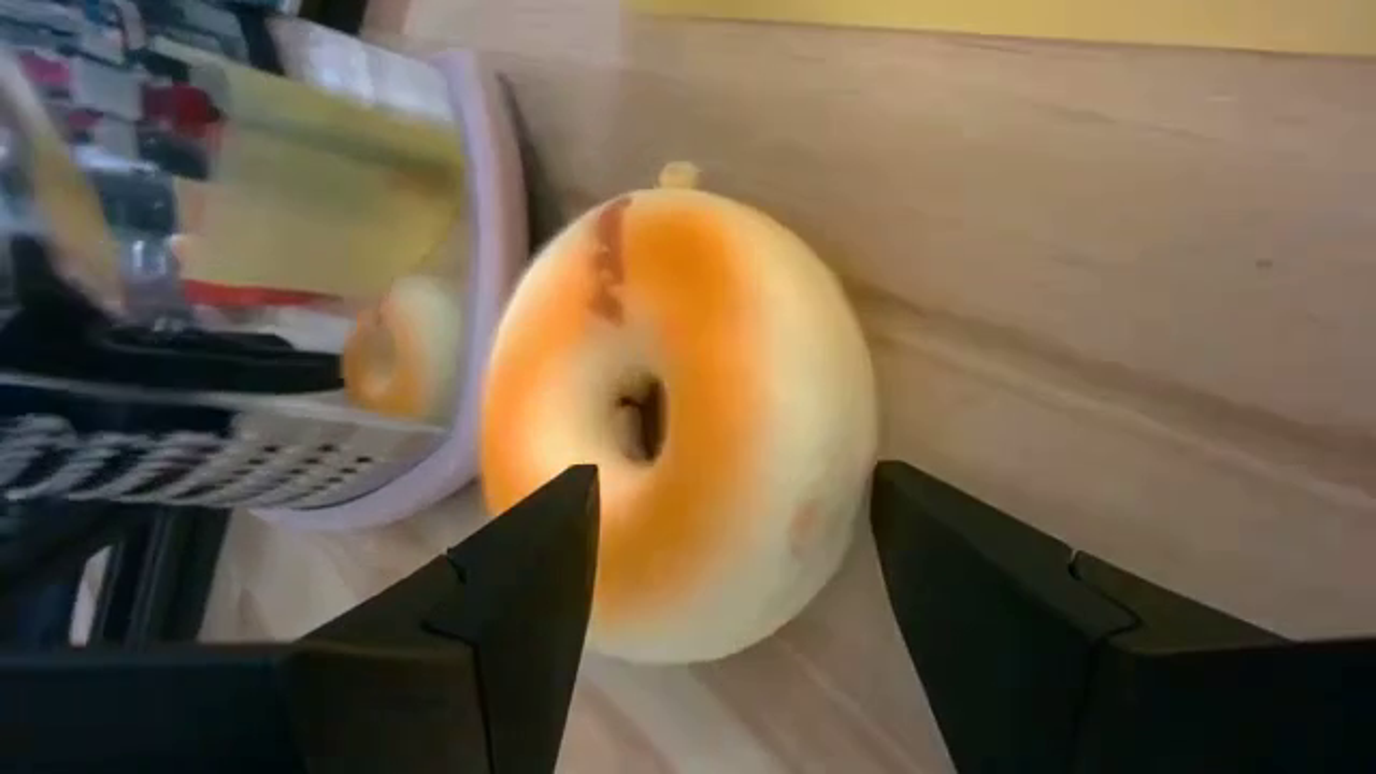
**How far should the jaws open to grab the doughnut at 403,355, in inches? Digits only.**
0.9

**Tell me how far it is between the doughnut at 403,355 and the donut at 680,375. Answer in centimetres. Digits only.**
7.9

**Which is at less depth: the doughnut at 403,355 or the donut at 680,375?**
donut

